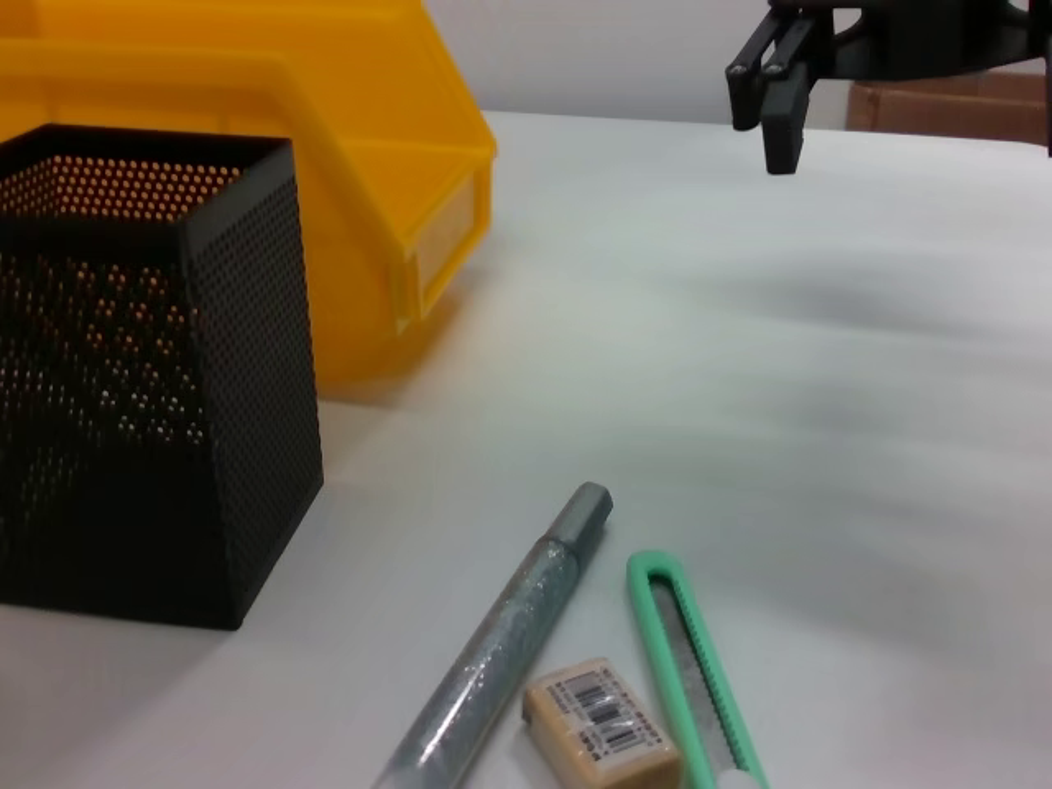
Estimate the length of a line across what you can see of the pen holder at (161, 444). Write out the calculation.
Actual size ~ 12.8 cm
Edges: (161, 133), (161, 620)
Apparent size = 620 - 133 = 487 px
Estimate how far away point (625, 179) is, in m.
0.603
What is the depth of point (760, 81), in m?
0.346
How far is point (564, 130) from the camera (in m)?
0.705
